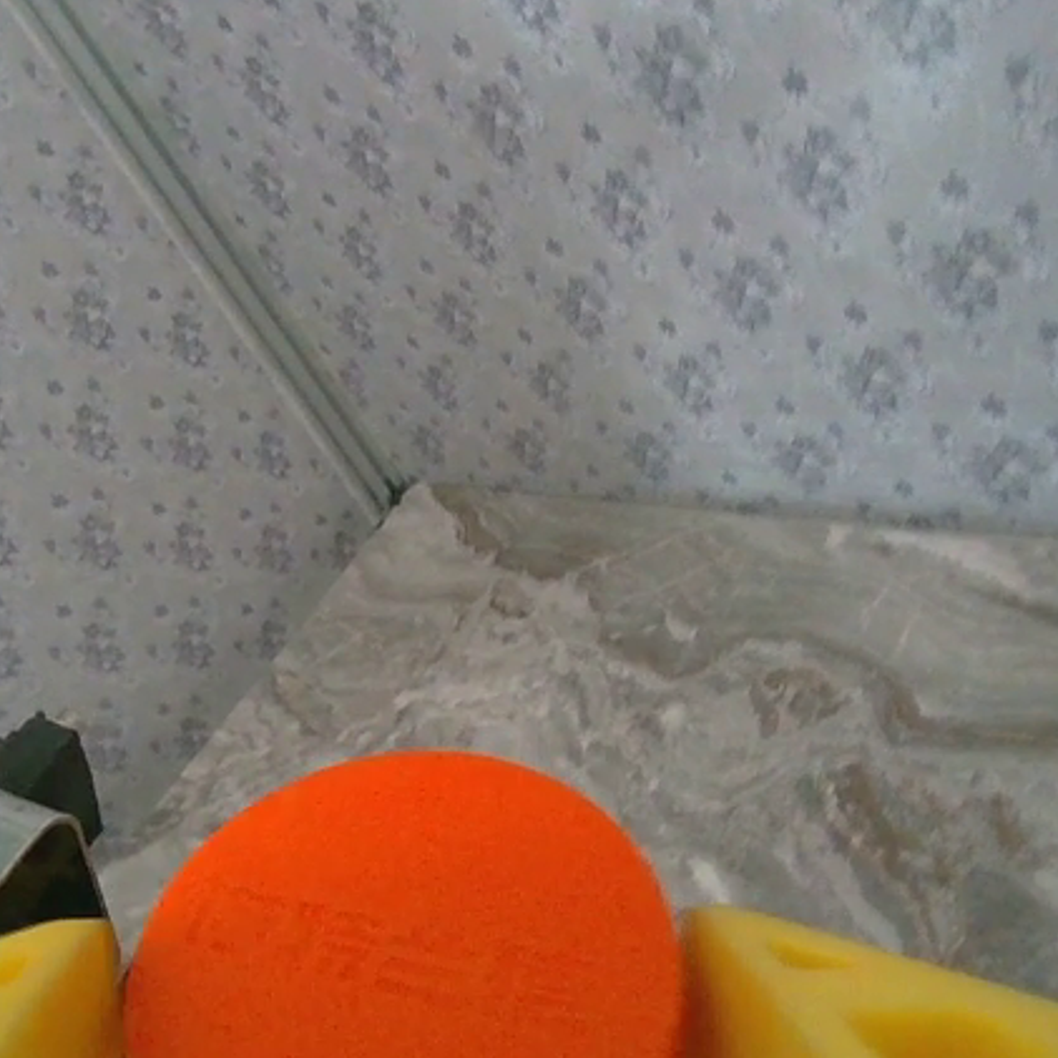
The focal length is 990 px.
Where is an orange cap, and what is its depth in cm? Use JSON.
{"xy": [403, 981], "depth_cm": 8.6}
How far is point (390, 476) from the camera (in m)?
0.96
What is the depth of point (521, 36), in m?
0.52
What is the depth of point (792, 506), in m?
0.67
